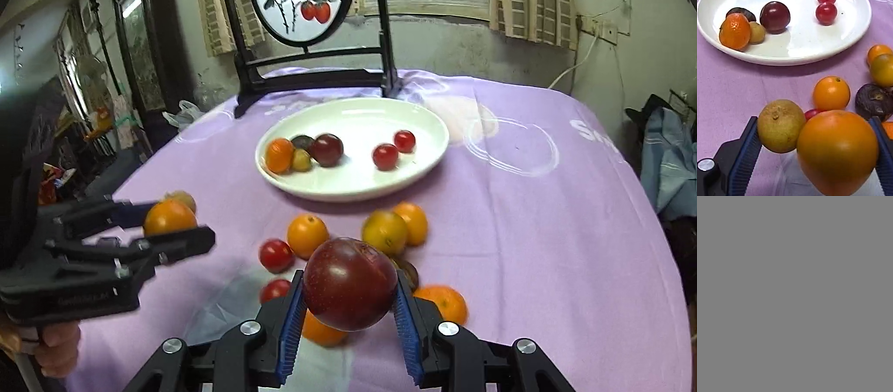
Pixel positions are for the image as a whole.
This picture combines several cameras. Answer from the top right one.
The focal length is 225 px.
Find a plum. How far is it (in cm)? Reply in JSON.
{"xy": [775, 16], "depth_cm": 27.8}
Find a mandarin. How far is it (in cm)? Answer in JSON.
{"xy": [734, 31], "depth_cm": 24.2}
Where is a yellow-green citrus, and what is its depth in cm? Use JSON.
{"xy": [781, 125], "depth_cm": 10.1}
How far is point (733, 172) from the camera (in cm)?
7.5
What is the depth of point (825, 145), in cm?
8.9
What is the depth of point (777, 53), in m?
0.27
